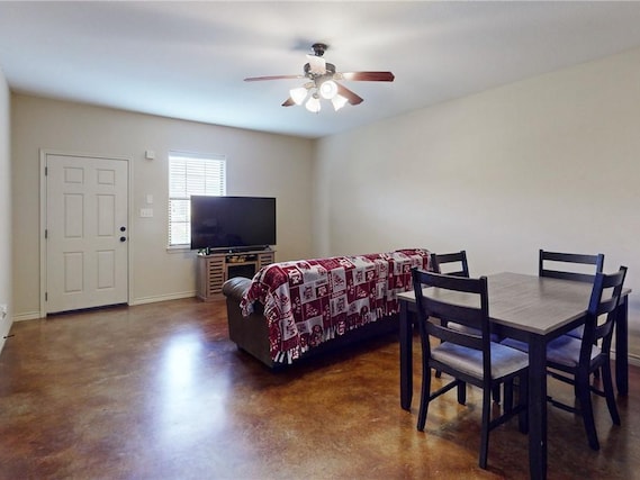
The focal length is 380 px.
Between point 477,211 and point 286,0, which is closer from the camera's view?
point 286,0

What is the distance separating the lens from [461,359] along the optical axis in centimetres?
203

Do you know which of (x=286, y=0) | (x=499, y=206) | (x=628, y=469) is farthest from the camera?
(x=499, y=206)

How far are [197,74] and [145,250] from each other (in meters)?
2.63

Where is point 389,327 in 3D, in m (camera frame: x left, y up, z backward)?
(-0.67, -0.84, -3.61)

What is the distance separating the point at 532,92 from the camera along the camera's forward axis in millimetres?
3685

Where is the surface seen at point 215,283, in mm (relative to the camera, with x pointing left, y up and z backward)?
(1484, -624, -5368)

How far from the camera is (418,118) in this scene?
481cm

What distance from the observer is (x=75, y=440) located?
2091mm

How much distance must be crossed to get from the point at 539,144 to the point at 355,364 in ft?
9.01

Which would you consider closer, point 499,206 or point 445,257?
point 445,257

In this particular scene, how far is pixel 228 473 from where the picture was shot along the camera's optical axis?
1.82 m

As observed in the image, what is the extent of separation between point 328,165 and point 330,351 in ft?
12.5

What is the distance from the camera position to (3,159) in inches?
144

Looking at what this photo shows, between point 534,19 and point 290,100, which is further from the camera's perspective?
point 290,100

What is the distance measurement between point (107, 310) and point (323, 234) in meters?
3.42

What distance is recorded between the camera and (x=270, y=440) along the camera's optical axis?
6.83 ft

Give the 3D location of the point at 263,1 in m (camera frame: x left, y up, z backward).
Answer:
(0.36, 1.53, -2.42)

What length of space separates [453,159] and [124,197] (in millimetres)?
4217

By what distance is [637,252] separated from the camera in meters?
3.05

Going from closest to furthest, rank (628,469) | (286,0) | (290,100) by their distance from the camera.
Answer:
(628,469), (286,0), (290,100)

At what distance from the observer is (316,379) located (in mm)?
2842

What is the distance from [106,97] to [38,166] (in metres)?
1.14
